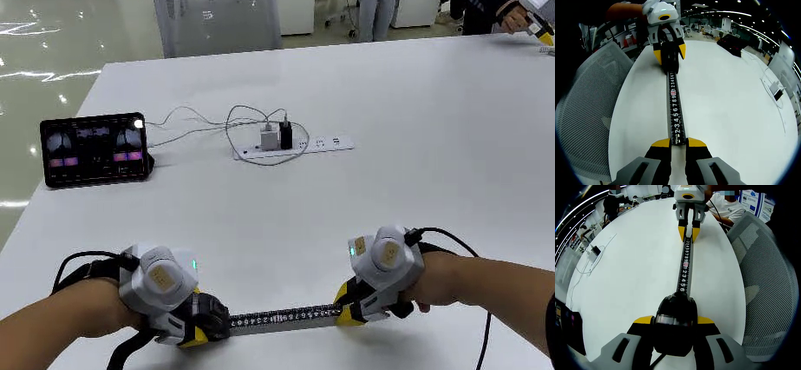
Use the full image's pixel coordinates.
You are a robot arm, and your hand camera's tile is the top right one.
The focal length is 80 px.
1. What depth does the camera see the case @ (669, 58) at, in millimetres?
It's 200 mm away.
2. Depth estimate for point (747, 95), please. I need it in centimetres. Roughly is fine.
About 17 cm from the camera.
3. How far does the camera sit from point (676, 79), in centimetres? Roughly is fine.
Its depth is about 20 cm.
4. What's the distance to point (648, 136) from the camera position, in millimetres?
Its depth is about 127 mm.
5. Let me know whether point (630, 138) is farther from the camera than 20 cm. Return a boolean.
False
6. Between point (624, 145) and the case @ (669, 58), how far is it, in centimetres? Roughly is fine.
That's roughly 23 cm.
